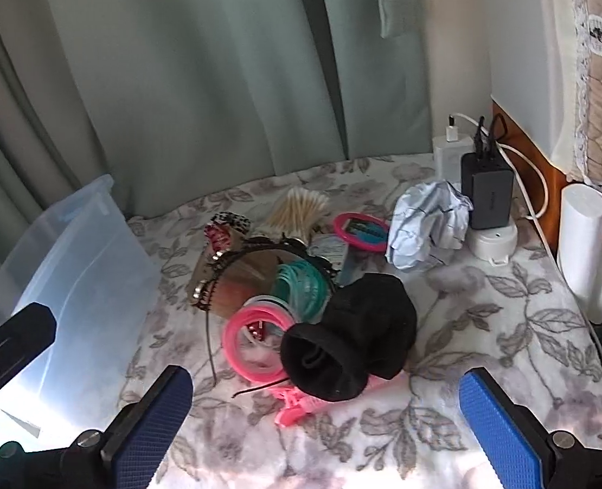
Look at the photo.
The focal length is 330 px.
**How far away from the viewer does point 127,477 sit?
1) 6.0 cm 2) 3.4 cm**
1

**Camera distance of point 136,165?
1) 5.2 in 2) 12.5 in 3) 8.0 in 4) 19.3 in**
4

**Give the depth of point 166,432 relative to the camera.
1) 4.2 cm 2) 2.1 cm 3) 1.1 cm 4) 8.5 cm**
4

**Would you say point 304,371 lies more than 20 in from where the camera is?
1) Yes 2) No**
2

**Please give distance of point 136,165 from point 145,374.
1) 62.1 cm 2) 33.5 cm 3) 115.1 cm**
2

